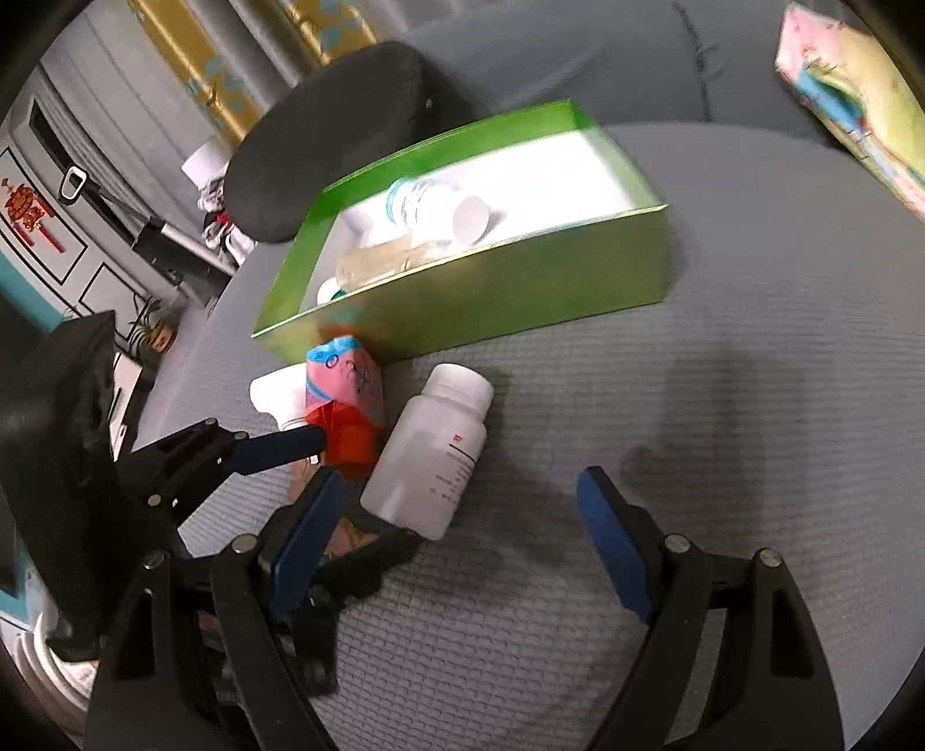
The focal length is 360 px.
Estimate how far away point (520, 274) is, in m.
0.17
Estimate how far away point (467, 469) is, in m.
0.16
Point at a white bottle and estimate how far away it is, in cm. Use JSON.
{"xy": [422, 473], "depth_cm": 15.0}
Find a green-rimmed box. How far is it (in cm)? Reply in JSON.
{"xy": [605, 261], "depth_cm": 16.3}
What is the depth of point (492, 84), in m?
0.36
